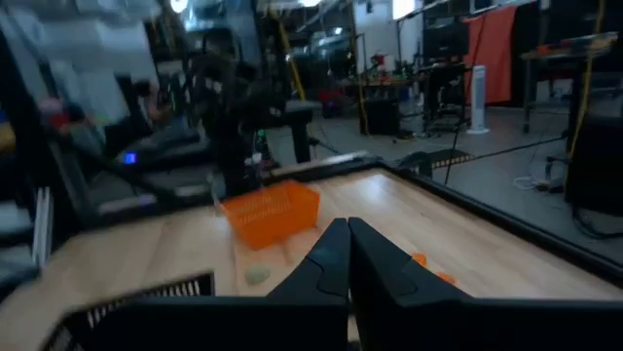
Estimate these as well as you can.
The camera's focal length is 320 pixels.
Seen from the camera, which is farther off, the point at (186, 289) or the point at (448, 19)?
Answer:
The point at (448, 19)
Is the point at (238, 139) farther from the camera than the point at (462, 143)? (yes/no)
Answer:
No
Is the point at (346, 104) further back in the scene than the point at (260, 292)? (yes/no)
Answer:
Yes
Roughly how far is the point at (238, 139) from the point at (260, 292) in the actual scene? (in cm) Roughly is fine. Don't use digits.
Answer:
Thirty-eight centimetres
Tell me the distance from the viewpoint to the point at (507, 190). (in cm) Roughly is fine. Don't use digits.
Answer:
Two hundred fifty-four centimetres
